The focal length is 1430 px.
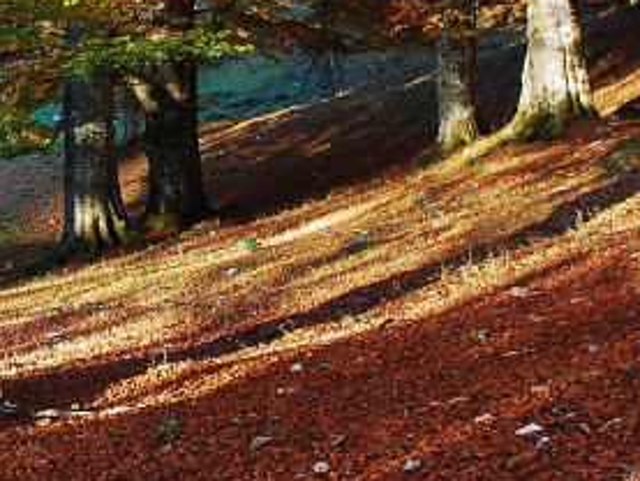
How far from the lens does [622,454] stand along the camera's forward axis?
575 cm

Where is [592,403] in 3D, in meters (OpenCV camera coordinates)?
(1.16, 0.72, 6.56)

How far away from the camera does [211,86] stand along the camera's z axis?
4365cm

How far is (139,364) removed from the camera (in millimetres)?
10385

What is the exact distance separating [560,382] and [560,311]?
2.09 m

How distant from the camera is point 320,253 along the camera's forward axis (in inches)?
591

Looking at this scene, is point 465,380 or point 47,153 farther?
point 47,153

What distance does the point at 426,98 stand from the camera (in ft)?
84.8

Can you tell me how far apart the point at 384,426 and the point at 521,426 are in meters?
0.70

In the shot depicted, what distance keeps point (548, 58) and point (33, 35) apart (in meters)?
8.17

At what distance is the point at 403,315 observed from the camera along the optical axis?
1031cm

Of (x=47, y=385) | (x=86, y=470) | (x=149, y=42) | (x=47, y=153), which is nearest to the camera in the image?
(x=86, y=470)

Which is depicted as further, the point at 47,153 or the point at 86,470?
the point at 47,153

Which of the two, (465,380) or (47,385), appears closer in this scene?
(465,380)

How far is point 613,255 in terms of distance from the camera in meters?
10.8

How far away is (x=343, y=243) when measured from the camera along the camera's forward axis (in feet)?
49.8

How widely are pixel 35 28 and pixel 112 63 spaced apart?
320cm

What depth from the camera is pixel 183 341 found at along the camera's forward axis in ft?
37.1

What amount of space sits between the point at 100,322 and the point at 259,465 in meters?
6.89

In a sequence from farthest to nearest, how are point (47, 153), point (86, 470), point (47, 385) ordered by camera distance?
point (47, 153) > point (47, 385) > point (86, 470)

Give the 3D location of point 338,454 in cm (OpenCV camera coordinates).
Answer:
(6, 95, 646)

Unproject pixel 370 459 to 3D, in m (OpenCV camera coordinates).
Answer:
(0.20, 0.94, 6.27)

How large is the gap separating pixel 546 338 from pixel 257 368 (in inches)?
71.3
